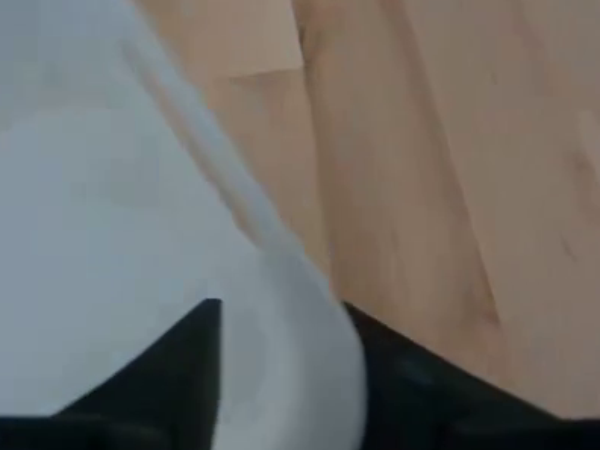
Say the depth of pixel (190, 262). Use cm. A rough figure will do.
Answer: 17 cm
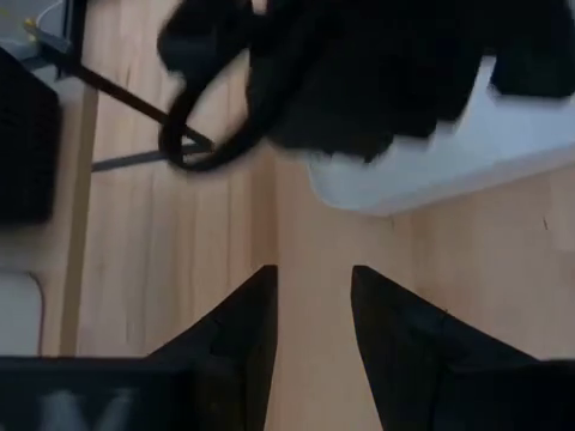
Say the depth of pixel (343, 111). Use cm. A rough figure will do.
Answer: 12 cm
